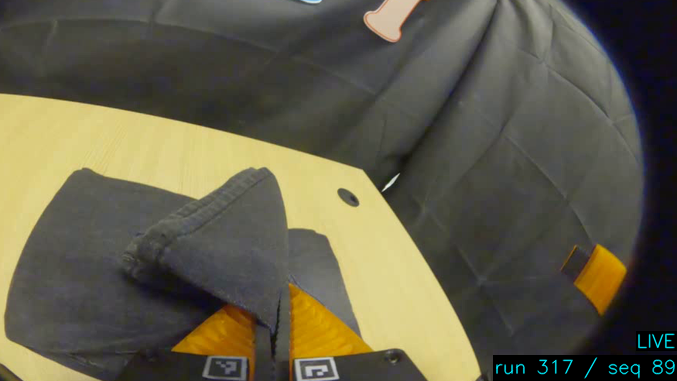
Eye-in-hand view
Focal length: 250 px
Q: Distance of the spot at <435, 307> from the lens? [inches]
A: 18.1 inches
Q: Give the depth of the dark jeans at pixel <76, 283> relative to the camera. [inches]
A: 3.9 inches
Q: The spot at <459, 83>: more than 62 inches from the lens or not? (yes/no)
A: no
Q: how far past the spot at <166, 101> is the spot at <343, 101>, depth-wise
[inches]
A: 9.7 inches
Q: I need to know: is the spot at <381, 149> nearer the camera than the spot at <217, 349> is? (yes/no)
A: no
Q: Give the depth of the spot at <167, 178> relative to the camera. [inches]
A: 12.2 inches
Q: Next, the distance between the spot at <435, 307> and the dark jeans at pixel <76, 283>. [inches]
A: 23.3 inches
